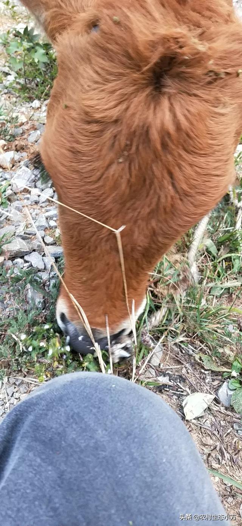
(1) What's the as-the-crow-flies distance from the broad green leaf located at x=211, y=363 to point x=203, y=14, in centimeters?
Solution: 55.1 cm.
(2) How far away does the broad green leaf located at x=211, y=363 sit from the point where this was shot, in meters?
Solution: 0.902 m.
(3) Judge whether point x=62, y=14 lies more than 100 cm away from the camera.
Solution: No.
